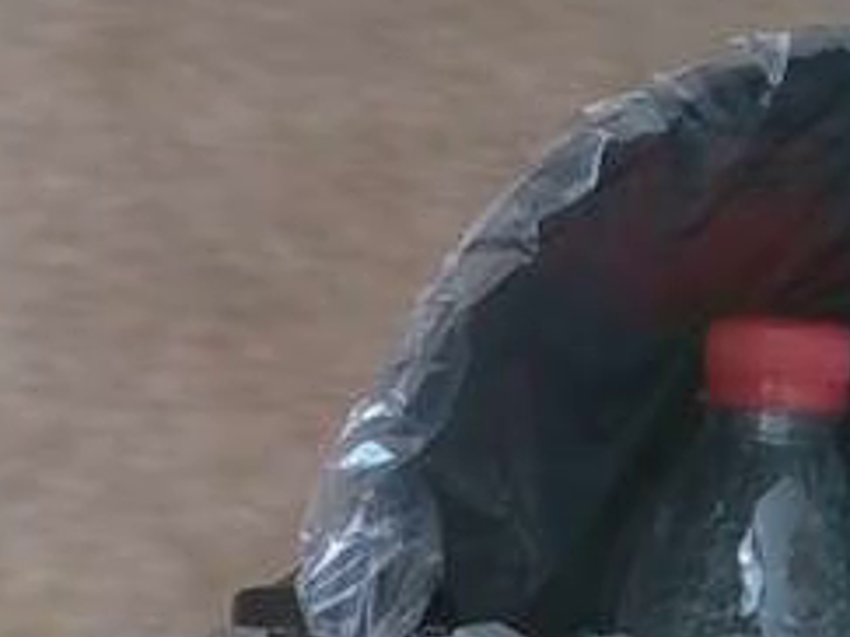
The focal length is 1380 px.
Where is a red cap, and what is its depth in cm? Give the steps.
Pixel: (764, 362)
Endpoints: (776, 407), (783, 320)
Apparent span = √((783 - 776)² + (407 - 320)²) = 87 px
Physical span ≈ 1.5 cm
Distance from the camera = focal length × physical span / apparent span = 1380 × 1.5 / 87 = 23.8 cm
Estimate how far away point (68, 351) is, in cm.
48.9
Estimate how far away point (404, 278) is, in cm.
52.7
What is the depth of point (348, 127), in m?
0.551
